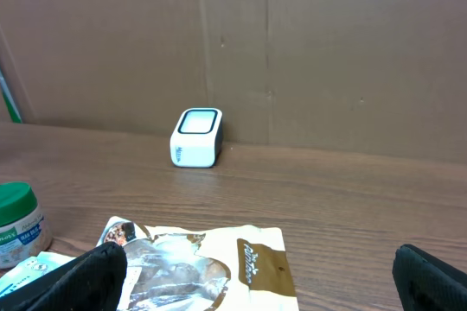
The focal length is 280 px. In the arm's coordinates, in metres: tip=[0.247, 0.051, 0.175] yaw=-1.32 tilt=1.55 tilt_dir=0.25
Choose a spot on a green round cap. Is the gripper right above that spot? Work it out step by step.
Green round cap: at (10, 197)
Spot straight below the gripper: below the picture
Offset right in the picture ≈ -0.292 m
Offset up in the picture ≈ 0.195 m
Picture right, in the arm's axes = (cos(yaw), sin(yaw)) = (cos(-1.32), sin(-1.32)) = (0.248, -0.969)
Picture up, in the arm's axes = (-sin(yaw), cos(yaw)) = (0.969, 0.248)
Move = offset right × picture right + offset up × picture up = -0.292 × (0.248, -0.969) + 0.195 × (0.969, 0.248) = (0.117, 0.331) m
Target = tip + move = (0.247, 0.051) + (0.117, 0.331) = (0.364, 0.382) m
Distance to move = √(0.117² + 0.331²) = 0.351 m
Lined up (within 0.02 m)? 0.351 ≥ 0.02, so no
